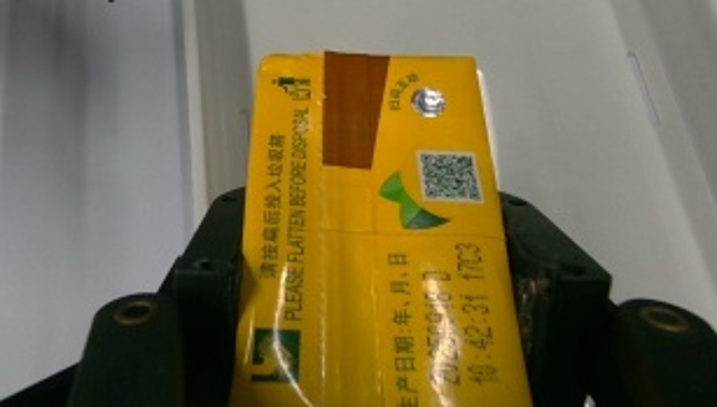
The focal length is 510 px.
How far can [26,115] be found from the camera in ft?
0.735

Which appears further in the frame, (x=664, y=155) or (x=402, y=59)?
(x=664, y=155)

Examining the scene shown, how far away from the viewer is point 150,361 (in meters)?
0.058

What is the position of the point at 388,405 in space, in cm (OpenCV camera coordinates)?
(0.4, 2.7, 7.0)

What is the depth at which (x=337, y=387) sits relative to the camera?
7.1cm

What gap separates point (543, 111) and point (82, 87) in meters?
0.210

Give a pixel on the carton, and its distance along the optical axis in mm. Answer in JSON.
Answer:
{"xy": [379, 258], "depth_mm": 78}

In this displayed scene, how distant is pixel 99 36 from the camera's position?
9.30 inches

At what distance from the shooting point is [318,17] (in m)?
0.239

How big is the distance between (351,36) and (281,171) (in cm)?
17.0

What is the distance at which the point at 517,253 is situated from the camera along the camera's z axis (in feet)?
0.268

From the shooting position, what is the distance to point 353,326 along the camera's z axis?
0.074 m

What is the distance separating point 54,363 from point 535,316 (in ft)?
0.637

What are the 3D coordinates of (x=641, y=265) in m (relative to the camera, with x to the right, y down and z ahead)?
(0.108, 0.024, 0.204)

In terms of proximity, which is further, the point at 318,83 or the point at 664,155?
the point at 664,155

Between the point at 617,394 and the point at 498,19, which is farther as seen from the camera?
the point at 498,19

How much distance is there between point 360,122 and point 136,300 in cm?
4.5

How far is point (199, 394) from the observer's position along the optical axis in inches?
2.95
